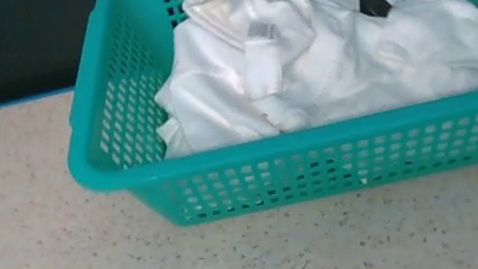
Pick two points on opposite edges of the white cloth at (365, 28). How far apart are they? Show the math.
Physical size ≈ 26.2 cm
Edges: (172, 71), (472, 5)
Apparent size = sqrt((472 - 172)^2 + (71 - 5)^2) = 307 px
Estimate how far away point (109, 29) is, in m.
0.450
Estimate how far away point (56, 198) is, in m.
0.459
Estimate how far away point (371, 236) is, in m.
0.373
